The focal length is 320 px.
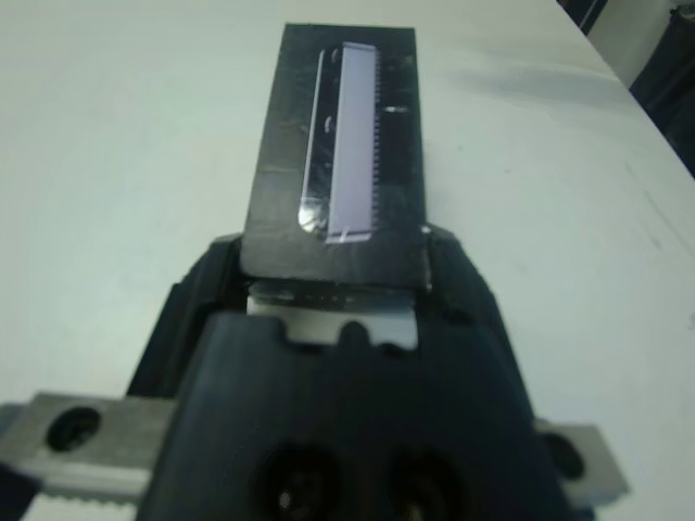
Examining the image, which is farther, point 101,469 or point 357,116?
point 357,116

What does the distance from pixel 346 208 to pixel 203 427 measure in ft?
0.249

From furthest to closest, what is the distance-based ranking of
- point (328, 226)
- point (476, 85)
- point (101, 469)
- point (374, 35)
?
point (476, 85), point (374, 35), point (328, 226), point (101, 469)

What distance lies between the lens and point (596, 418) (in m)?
0.106

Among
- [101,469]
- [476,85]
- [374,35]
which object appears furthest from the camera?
[476,85]

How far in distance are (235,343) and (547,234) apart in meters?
0.162

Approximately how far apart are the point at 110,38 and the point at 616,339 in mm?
359

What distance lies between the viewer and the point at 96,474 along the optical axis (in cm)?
4.3

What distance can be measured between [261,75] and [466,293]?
0.699 ft

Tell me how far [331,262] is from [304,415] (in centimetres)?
5.4

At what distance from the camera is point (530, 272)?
14.2cm

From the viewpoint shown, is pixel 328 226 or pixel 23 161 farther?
pixel 23 161

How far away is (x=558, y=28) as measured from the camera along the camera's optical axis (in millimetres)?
313

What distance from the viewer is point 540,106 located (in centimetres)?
22.7

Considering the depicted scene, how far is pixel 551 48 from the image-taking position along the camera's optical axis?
285 mm

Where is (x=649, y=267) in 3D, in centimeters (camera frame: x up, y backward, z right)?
(-0.3, -15.0, 15.3)

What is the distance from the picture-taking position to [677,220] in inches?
6.78

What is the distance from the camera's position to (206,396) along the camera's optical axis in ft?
0.152

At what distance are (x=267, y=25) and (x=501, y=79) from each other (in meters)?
0.193

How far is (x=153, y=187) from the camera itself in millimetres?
155

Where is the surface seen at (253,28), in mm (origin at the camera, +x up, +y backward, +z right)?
(191, -260, -64)

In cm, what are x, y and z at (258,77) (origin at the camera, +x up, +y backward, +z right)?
(12.8, -22.1, -5.0)

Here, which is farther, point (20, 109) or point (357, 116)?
point (20, 109)
